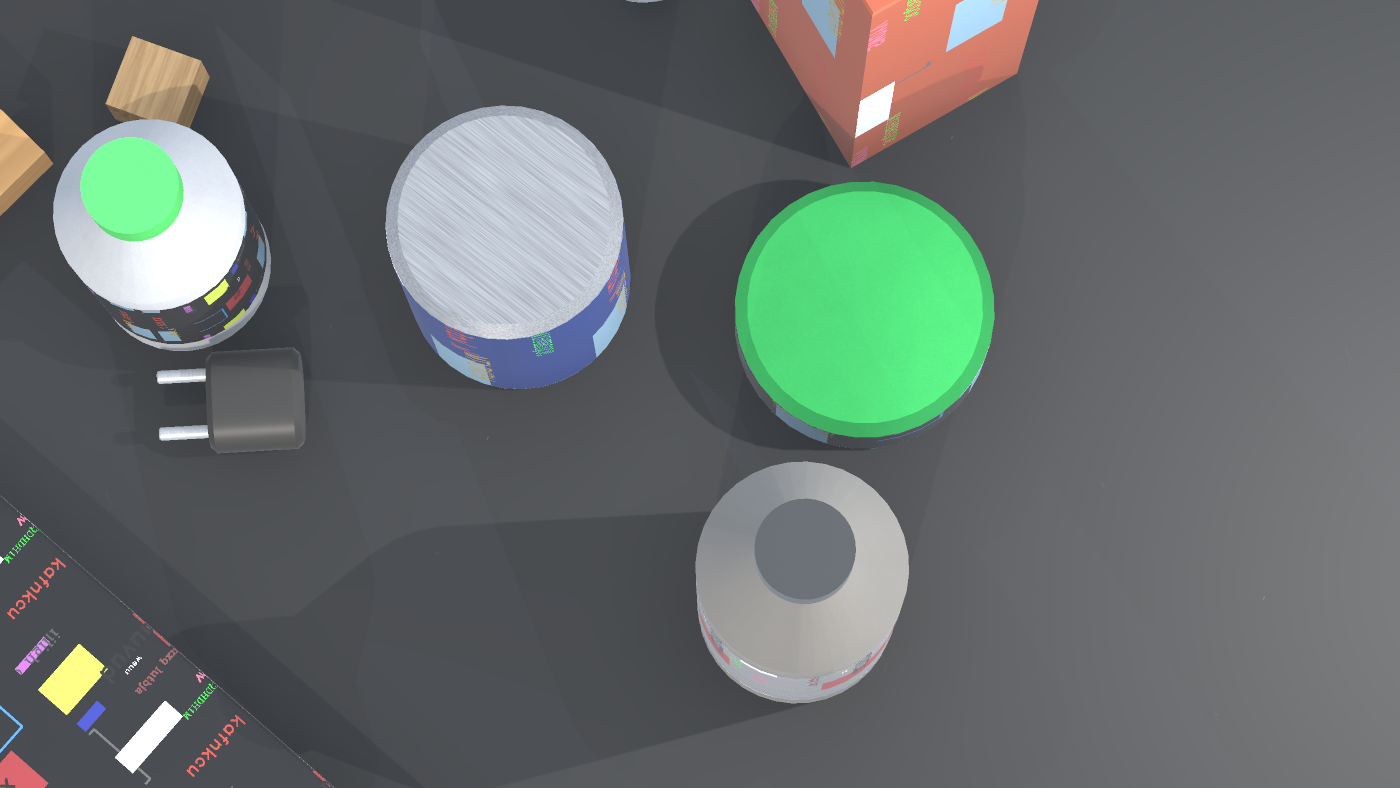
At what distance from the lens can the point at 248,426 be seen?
1.44m

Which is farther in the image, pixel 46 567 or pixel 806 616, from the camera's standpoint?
pixel 46 567

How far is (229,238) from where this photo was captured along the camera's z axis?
4.515 ft

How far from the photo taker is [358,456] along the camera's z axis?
146.2 centimetres

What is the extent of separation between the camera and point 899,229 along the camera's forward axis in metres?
1.44

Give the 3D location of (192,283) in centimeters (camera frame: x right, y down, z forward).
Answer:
(-15.9, -3.5, 137.4)

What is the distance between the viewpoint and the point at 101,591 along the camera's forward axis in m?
1.43

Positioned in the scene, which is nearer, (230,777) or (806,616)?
(806,616)

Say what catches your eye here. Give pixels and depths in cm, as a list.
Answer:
- block (157, 85): 145.6 cm

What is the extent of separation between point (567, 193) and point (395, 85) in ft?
0.46

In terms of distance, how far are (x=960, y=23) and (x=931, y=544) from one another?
0.20 meters

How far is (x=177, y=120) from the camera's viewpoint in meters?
1.45

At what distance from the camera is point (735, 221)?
147.3 centimetres

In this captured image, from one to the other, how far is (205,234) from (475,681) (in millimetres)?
185

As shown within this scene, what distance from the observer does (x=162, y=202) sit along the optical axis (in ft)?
4.39

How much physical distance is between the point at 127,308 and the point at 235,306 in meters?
0.06

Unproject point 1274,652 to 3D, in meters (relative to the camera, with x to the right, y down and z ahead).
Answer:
(0.190, 0.085, 1.450)
